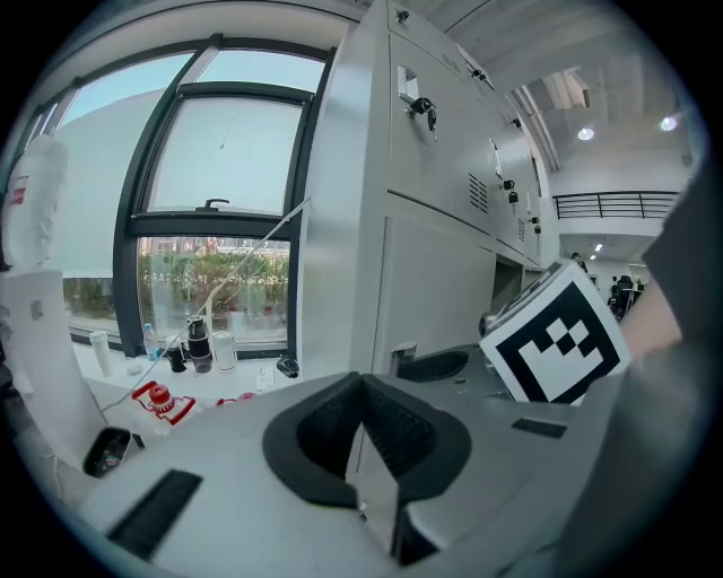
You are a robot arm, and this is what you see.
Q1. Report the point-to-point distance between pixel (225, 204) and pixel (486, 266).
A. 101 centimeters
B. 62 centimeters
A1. A.

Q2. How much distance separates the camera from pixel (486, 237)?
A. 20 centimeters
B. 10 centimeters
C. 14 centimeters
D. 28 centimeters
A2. D.

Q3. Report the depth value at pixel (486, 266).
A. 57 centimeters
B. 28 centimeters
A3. B.

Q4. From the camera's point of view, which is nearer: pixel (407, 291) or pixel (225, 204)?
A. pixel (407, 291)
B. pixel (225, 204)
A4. A.

